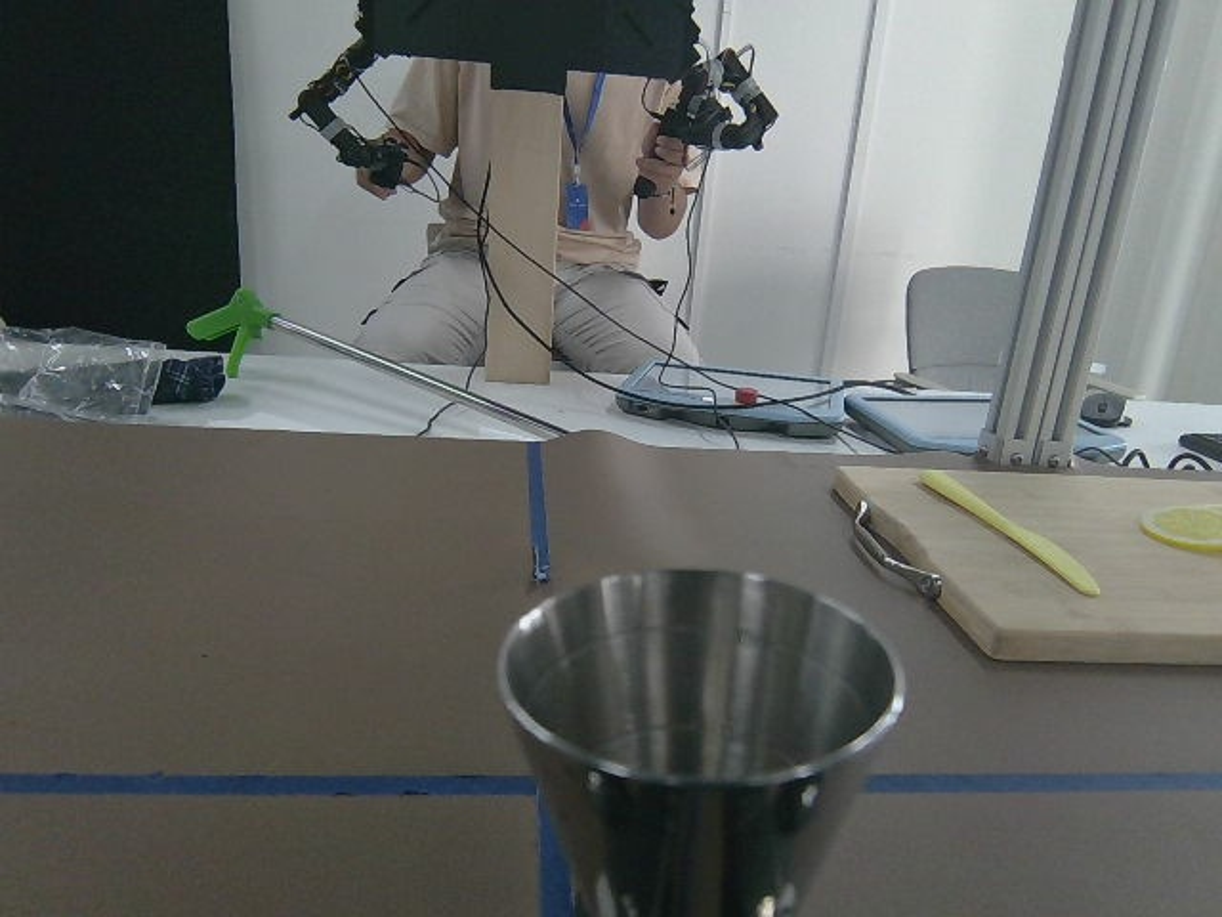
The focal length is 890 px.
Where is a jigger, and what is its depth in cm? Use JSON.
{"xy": [663, 797], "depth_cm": 16.6}
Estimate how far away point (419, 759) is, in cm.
32.2
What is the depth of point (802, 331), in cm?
269.8
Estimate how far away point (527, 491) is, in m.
0.59
